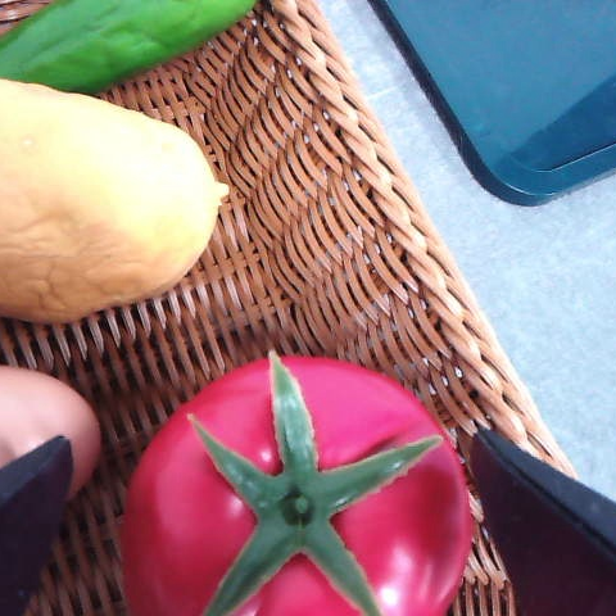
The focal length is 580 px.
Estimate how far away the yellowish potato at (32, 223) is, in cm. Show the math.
True size: about 6.2 cm
Edge pixels: (19, 317), (52, 89)
Apparent size = sqrt((52 - 19)^2 + (317 - 89)^2) = 230 px
Depth = focal length * true size / apparent size = 580 * 6.2 / 230 = 15.6 cm
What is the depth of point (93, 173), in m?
0.148
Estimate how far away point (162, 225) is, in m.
0.159
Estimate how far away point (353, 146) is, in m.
0.167
